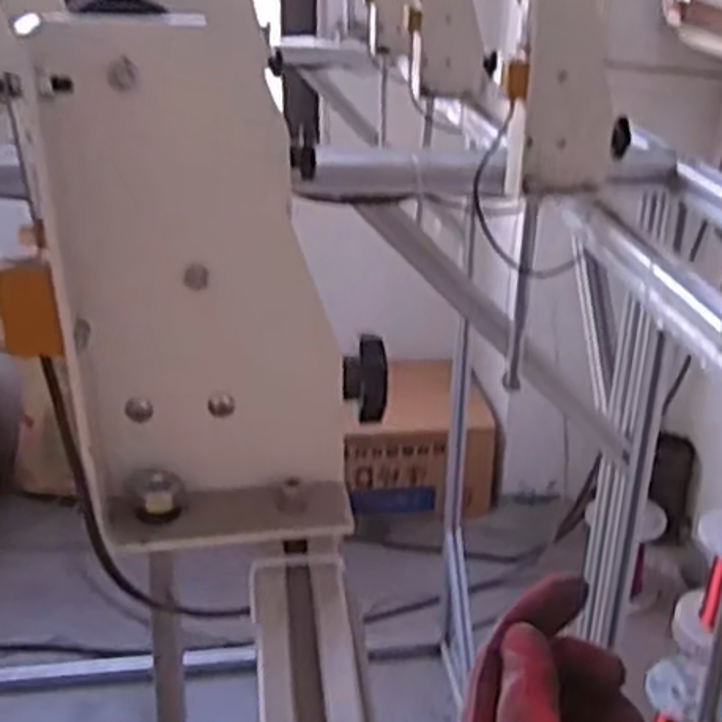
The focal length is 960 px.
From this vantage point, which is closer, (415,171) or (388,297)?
(415,171)

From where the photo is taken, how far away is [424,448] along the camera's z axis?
8.129ft

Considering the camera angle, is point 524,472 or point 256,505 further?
point 524,472

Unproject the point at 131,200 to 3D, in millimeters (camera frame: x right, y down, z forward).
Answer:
(-71, -49, 311)

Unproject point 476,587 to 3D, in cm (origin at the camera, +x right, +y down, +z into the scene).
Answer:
(25.8, 50.6, 210.2)

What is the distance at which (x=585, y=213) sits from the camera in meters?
0.75

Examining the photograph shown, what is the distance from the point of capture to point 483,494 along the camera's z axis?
2.57m

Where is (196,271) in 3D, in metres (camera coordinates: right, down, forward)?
(-0.055, -0.029, 0.331)

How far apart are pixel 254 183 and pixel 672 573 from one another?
2.12 meters

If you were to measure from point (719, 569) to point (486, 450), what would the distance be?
32.23 inches

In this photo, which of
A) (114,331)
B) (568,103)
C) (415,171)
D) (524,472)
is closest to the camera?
(114,331)

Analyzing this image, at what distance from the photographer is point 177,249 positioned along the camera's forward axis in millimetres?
326

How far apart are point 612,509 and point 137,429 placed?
80.5 cm

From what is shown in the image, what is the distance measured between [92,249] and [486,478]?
2300 millimetres

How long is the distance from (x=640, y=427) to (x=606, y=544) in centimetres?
15.1

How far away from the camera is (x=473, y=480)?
2546mm

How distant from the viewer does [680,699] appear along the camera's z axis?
5.556 ft

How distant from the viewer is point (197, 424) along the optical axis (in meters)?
0.35

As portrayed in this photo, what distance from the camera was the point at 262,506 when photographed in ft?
1.16

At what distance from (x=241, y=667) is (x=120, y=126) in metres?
2.02

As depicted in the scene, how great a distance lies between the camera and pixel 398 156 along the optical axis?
86.2cm

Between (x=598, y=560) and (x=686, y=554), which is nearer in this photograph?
(x=598, y=560)

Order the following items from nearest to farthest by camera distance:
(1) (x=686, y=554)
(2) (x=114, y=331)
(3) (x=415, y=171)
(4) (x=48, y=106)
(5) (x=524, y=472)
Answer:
1. (4) (x=48, y=106)
2. (2) (x=114, y=331)
3. (3) (x=415, y=171)
4. (1) (x=686, y=554)
5. (5) (x=524, y=472)
